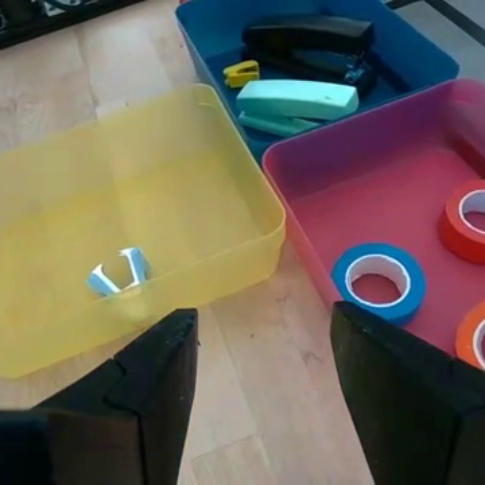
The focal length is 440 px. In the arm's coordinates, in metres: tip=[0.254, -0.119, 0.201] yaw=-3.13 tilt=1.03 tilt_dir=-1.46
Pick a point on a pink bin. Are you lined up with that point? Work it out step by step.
Pink bin: pixel (329, 170)
Where the gripper would land if it went straight down: (290, 478)
Offset right in the picture ≈ 0.055 m
Offset up in the picture ≈ 0.225 m
Picture right, in the arm's axes = (cos(yaw), sin(yaw)) = (cos(-3.13), sin(-3.13)) = (-1.000, -0.012)
Picture up, in the arm's axes = (-sin(yaw), cos(yaw)) = (0.012, -1.000)
Move = offset right × picture right + offset up × picture up = 0.055 × (-1.000, -0.012) + 0.225 × (0.012, -1.000) = (-0.052, -0.226) m
Target = tip + move = (0.254, -0.119) + (-0.052, -0.226) = (0.202, -0.345) m
Distance to move = √((-0.052)² + (-0.226)²) = 0.232 m
Lined up (within 0.02 m)? 0.232 ≥ 0.02, so no
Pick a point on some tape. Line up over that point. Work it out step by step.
Tape: pixel (376, 280)
Where the gripper would land if it went straight down: (290, 478)
Offset right in the picture ≈ 0.075 m
Offset up in the picture ≈ 0.128 m
Picture right, in the arm's axes = (cos(yaw), sin(yaw)) = (cos(-3.13), sin(-3.13)) = (-1.000, -0.012)
Picture up, in the arm's axes = (-sin(yaw), cos(yaw)) = (0.012, -1.000)
Move = offset right × picture right + offset up × picture up = 0.075 × (-1.000, -0.012) + 0.128 × (0.012, -1.000) = (-0.073, -0.129) m
Target = tip + move = (0.254, -0.119) + (-0.073, -0.129) = (0.181, -0.248) m
Distance to move = √((-0.073)² + (-0.129)²) = 0.148 m
Already lined up (within 0.02 m)? 0.148 ≥ 0.02, so no
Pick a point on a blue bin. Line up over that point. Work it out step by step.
Blue bin: pixel (422, 49)
Where the gripper would land if it went straight down: (290, 478)
Offset right in the picture ≈ 0.148 m
Offset up in the picture ≈ 0.319 m
Picture right, in the arm's axes = (cos(yaw), sin(yaw)) = (cos(-3.13), sin(-3.13)) = (-1.000, -0.012)
Picture up, in the arm's axes = (-sin(yaw), cos(yaw)) = (0.012, -1.000)
Move = offset right × picture right + offset up × picture up = 0.148 × (-1.000, -0.012) + 0.319 × (0.012, -1.000) = (-0.144, -0.321) m
Target = tip + move = (0.254, -0.119) + (-0.144, -0.321) = (0.110, -0.440) m
Distance to move = √((-0.144)² + (-0.321)²) = 0.352 m
Already lined up (within 0.02 m)? 0.352 ≥ 0.02, so no
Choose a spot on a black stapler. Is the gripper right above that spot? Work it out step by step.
Black stapler: pixel (307, 33)
Where the gripper would land if it went straight down: (290, 478)
Offset right in the picture ≈ 0.055 m
Offset up in the picture ≈ 0.377 m
Picture right, in the arm's axes = (cos(yaw), sin(yaw)) = (cos(-3.13), sin(-3.13)) = (-1.000, -0.012)
Picture up, in the arm's axes = (-sin(yaw), cos(yaw)) = (0.012, -1.000)
Move = offset right × picture right + offset up × picture up = 0.055 × (-1.000, -0.012) + 0.377 × (0.012, -1.000) = (-0.050, -0.378) m
Target = tip + move = (0.254, -0.119) + (-0.050, -0.378) = (0.204, -0.497) m
Distance to move = √((-0.050)² + (-0.378)²) = 0.381 m
Lined up (within 0.02 m)? 0.381 ≥ 0.02, so no
